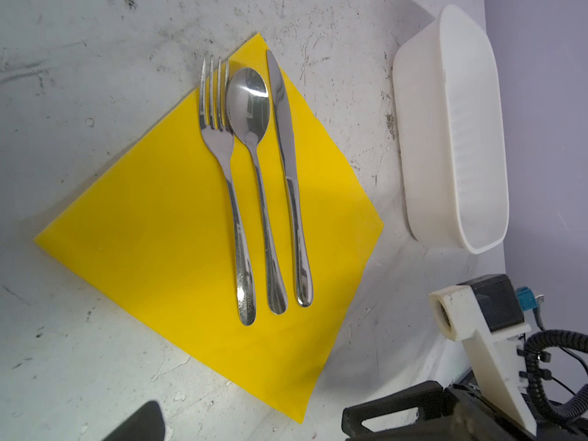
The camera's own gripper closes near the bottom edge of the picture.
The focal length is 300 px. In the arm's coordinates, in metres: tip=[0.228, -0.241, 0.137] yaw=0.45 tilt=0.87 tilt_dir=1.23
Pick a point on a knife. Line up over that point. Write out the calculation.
Knife: pixel (279, 90)
Going straight down, the gripper lands at: (180, 354)
Gap right in the picture ~ 0.065 m
Gap up in the picture ~ 0.183 m
Picture right, in the arm's axes = (cos(yaw), sin(yaw)) = (cos(0.45), sin(0.45)) = (0.900, 0.435)
Picture up, in the arm's axes = (-sin(yaw), cos(yaw)) = (-0.435, 0.900)
Move = gap right * picture right + gap up * picture up = 0.065 * (0.900, 0.435) + 0.183 * (-0.435, 0.900) = (-0.021, 0.193) m
Goal = tip + move = (0.228, -0.241) + (-0.021, 0.193) = (0.207, -0.048) m
Distance to move = sqrt((-0.021)**2 + 0.193**2) = 0.194 m
Lined up before the move (within 0.02 m)? 0.194 >= 0.02, so no
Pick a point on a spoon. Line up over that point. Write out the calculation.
Spoon: pixel (246, 100)
Going straight down, the gripper lands at: (180, 354)
Gap right in the picture ~ 0.035 m
Gap up in the picture ~ 0.162 m
Picture right, in the arm's axes = (cos(yaw), sin(yaw)) = (cos(0.45), sin(0.45)) = (0.900, 0.435)
Picture up, in the arm's axes = (-sin(yaw), cos(yaw)) = (-0.435, 0.900)
Move = gap right * picture right + gap up * picture up = 0.035 * (0.900, 0.435) + 0.162 * (-0.435, 0.900) = (-0.039, 0.161) m
Goal = tip + move = (0.228, -0.241) + (-0.039, 0.161) = (0.189, -0.080) m
Distance to move = sqrt((-0.039)**2 + 0.161**2) = 0.166 m
Lined up before the move (within 0.02 m)? 0.166 >= 0.02, so no
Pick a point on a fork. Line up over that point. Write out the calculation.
Fork: pixel (217, 135)
Going straight down, the gripper lands at: (180, 354)
Gap right in the picture ~ 0.016 m
Gap up in the picture ~ 0.133 m
Picture right, in the arm's axes = (cos(yaw), sin(yaw)) = (cos(0.45), sin(0.45)) = (0.900, 0.435)
Picture up, in the arm's axes = (-sin(yaw), cos(yaw)) = (-0.435, 0.900)
Move = gap right * picture right + gap up * picture up = 0.016 * (0.900, 0.435) + 0.133 * (-0.435, 0.900) = (-0.043, 0.127) m
Goal = tip + move = (0.228, -0.241) + (-0.043, 0.127) = (0.185, -0.114) m
Distance to move = sqrt((-0.043)**2 + 0.127**2) = 0.134 m
Lined up before the move (within 0.02 m)? 0.134 >= 0.02, so no
